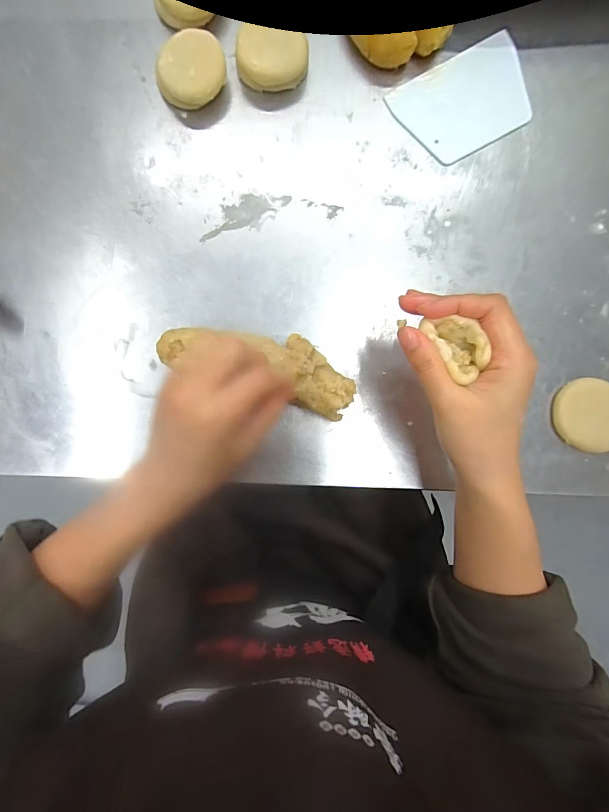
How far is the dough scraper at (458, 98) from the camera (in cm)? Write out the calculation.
Edge pixels: (393, 116), (516, 49)
Real size ≈ 13.2 cm
Size in pixels = sqrt((516 - 393)^2 + (116 - 49)^2) = 140 px
Focal length ≈ 370 px
Depth = focal length * real size / size in pixels = 370 * 13.2 / 140 = 34.9 cm
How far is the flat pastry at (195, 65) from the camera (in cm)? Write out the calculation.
Edge pixels: (190, 28), (190, 111)
Real size ≈ 7.6 cm
Size in pixels = 111 - 28 = 83 px
Depth = focal length * real size / size in pixels = 370 * 7.6 / 83 = 33.9 cm
